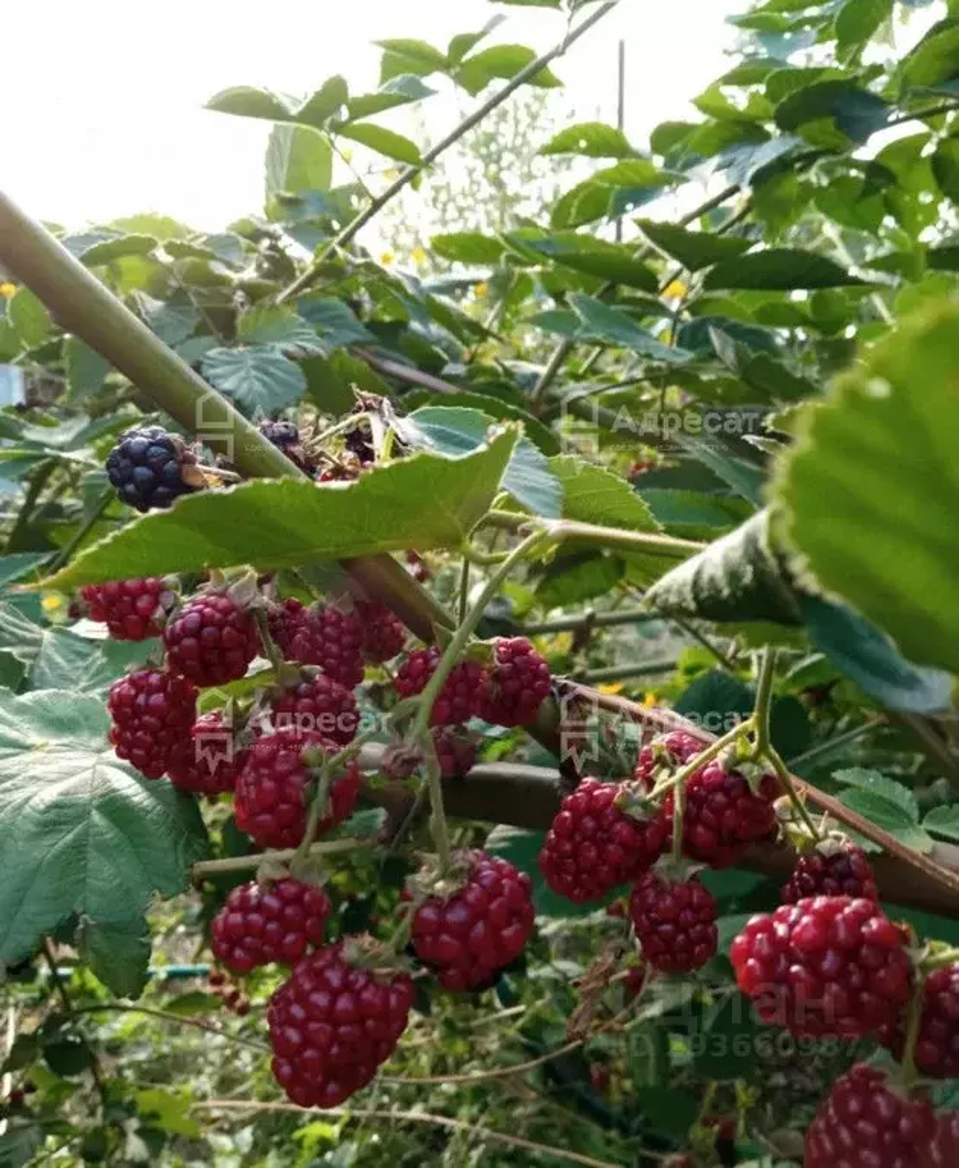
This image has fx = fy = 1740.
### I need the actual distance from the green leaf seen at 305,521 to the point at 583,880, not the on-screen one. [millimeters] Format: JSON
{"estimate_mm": 99}

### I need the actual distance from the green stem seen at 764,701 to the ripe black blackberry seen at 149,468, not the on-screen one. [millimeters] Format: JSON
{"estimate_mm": 122}

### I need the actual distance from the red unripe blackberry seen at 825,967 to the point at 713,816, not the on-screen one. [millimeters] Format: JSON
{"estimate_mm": 46}

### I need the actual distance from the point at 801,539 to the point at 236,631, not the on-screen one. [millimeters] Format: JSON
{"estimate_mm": 144}

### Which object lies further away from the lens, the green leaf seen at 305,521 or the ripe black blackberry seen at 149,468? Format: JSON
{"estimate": "ripe black blackberry"}

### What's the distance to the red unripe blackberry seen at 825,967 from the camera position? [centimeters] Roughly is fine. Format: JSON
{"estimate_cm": 28}

